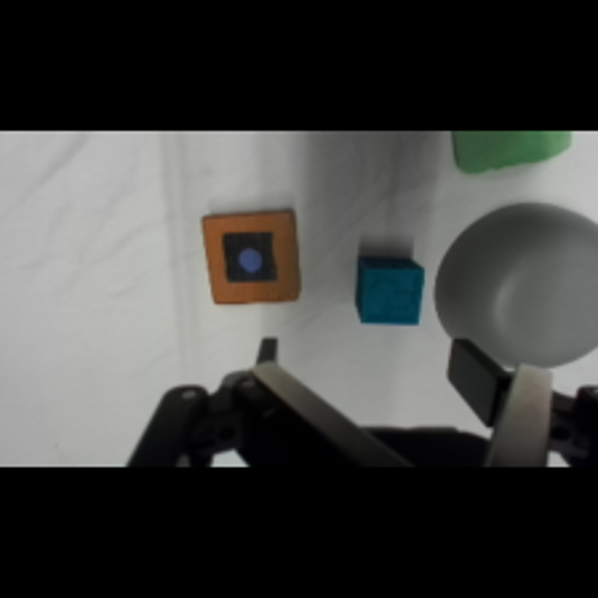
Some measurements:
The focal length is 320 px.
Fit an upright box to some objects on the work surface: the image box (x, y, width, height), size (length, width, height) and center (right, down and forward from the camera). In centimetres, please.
- teal cube: [358, 256, 66, 70]; [6.1, 5.9, 5.2]; [8.7, -1.2, 32.6] cm

